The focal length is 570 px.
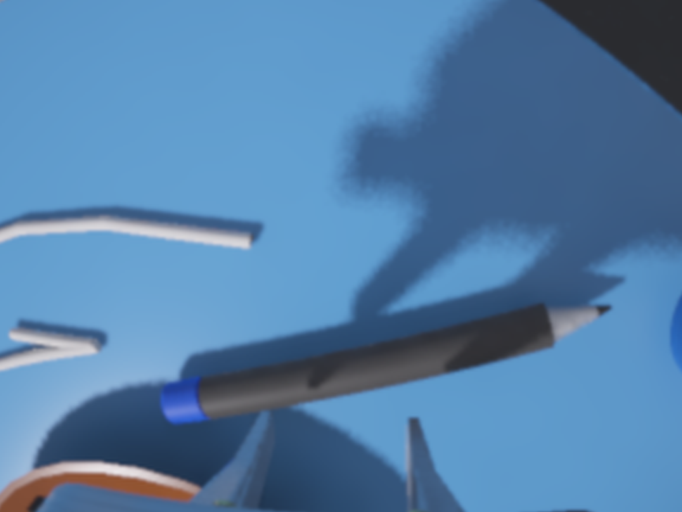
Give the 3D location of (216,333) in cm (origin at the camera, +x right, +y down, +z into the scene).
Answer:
(-3.8, 2.4, 17.2)

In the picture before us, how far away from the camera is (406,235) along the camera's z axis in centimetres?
16.0

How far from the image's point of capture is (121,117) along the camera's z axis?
0.163m

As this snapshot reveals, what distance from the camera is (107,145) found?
0.165 metres

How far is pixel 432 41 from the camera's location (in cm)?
14.9

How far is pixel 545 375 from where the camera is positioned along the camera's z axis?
6.43 inches

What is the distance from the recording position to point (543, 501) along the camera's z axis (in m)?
0.172

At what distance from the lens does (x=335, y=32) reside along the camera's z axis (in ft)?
0.496

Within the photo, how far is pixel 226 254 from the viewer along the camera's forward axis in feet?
0.547
